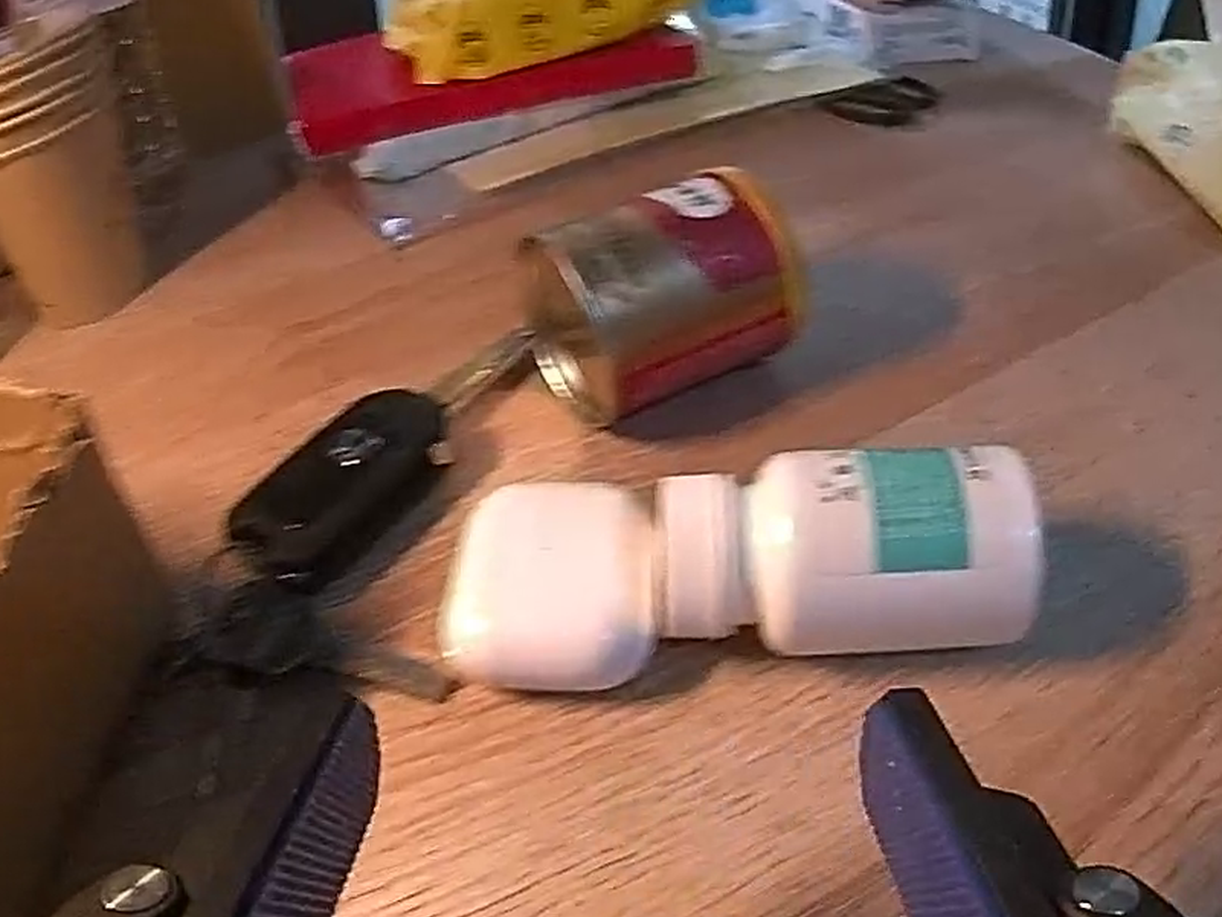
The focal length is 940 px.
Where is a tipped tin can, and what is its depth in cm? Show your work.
Location: (670, 289)
Opposite edges: (626, 204), (696, 387)
Apparent size = sqrt((696 - 626)**2 + (387 - 204)**2) = 196 px
Physical size ~ 5.1 cm
Distance from the camera = focal length * physical size / apparent size = 940 * 5.1 / 196 = 24.5 cm
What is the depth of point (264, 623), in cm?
20.6
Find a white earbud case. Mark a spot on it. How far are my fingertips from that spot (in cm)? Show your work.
Where the fingertips would meet: at (623, 713), depth ~ 12.9 cm
White earbud case: at (548, 586), depth ~ 19.3 cm
Ahead = object depth - fingertip depth = 19.3 - 12.9 = 6.4 cm
Right of the fingertips ~ -1.5 cm
Down from the fingertips ~ -0.9 cm
Total distance = sqrt(ahead**2 + right**2 + down**2) = sqrt(6.4**2 + (-1.5)**2 + (-0.9)**2) = 6.6 cm
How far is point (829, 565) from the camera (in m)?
0.174
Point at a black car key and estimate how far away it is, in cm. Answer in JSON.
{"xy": [342, 479], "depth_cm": 22.9}
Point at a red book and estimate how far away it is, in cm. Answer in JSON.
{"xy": [479, 90], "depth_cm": 37.6}
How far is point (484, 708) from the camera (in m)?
0.196
